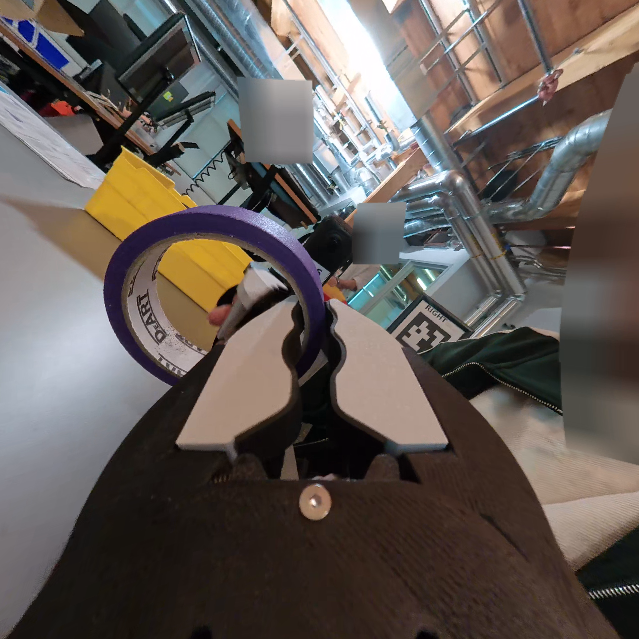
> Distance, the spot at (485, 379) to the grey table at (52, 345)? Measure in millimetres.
449 millimetres
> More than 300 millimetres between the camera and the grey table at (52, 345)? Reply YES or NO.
NO
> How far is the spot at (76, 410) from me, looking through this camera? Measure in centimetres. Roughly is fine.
15 centimetres
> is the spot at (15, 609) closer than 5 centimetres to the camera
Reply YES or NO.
NO
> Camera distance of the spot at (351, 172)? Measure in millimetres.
4384 millimetres
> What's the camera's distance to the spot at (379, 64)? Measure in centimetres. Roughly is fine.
221 centimetres
